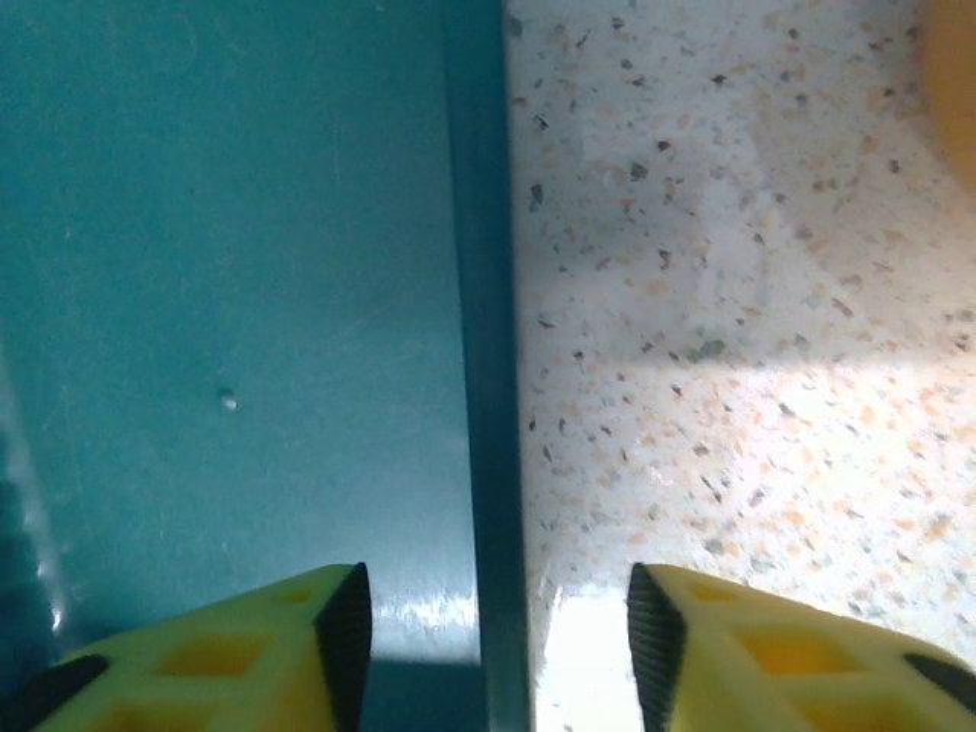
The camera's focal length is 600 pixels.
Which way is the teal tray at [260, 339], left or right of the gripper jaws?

left

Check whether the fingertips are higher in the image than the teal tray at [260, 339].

no

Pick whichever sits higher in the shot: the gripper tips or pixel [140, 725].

the gripper tips

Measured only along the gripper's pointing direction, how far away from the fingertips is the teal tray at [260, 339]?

58 millimetres

